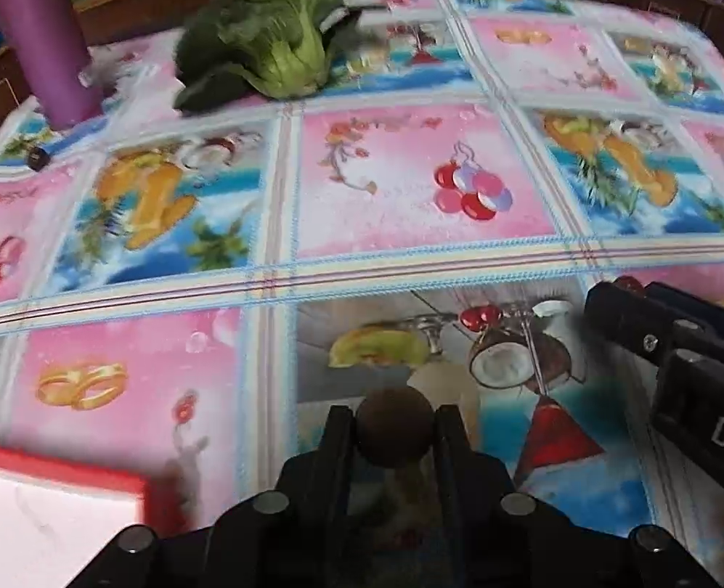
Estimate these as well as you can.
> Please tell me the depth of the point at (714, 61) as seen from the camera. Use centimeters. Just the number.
33
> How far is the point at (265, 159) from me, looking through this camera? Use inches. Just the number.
10
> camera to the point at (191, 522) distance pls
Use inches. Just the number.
5
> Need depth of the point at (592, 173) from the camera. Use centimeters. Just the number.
23
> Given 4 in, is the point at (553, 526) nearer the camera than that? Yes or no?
Yes.
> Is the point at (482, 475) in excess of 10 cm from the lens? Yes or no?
No.
